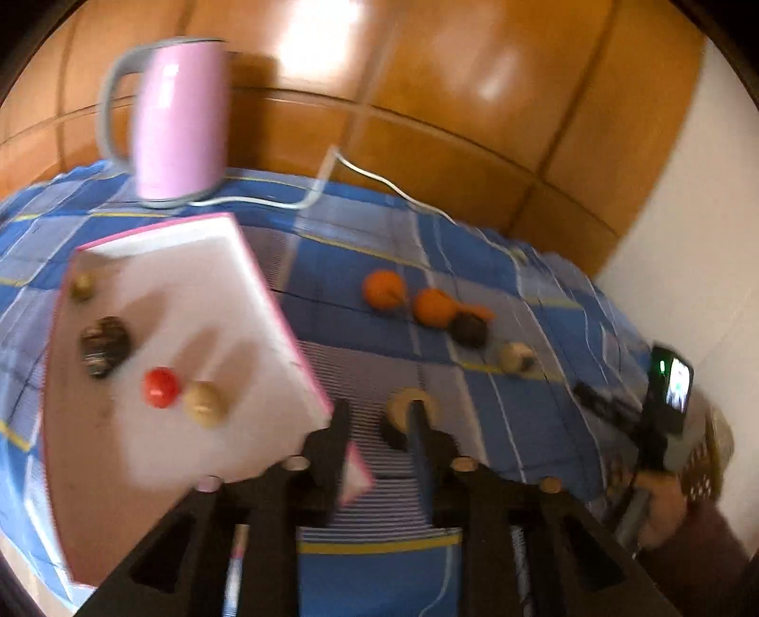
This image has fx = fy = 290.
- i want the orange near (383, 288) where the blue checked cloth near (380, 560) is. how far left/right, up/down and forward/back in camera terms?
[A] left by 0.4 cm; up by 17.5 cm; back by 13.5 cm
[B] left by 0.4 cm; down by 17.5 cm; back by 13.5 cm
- [B] left by 0.4 cm; down by 17.5 cm; back by 13.5 cm
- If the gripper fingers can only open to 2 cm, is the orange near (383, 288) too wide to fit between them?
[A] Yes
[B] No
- [A] Yes
